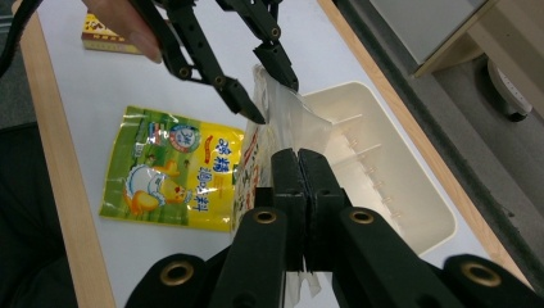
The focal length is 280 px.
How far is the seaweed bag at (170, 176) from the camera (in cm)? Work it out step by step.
Real size ≈ 14.2 cm
Edges: (164, 223), (180, 116)
Apparent size = sqrt((180 - 164)^2 + (223 - 116)^2) = 108 px
Depth = focal length * real size / apparent size = 280 * 14.2 / 108 = 36.8 cm
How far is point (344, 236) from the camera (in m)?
0.067
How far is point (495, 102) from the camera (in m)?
1.601
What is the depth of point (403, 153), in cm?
37.2
